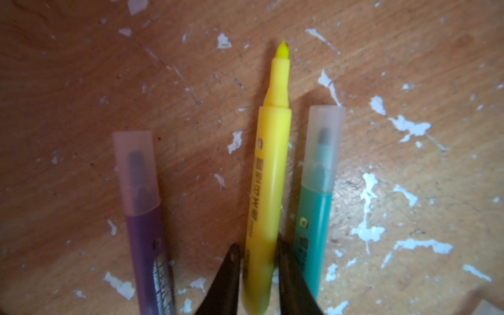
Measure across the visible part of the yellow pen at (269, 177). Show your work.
Actual span ~ 1.5 cm
Edges: (251, 176), (284, 179)
Span in the image = sqrt((284 - 251)**2 + (179 - 176)**2) = 33 px
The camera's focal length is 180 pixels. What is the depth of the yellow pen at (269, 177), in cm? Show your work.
Distance from the camera = focal length * actual span / span in the image = 180 * 1.5 / 33 = 8.2 cm
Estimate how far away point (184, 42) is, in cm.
8.4
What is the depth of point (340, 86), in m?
0.086
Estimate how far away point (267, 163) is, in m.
0.077
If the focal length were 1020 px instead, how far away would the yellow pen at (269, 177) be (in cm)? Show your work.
Distance from the camera = focal length * actual span / span in the image = 1020 * 1.5 / 33 = 46.4 cm
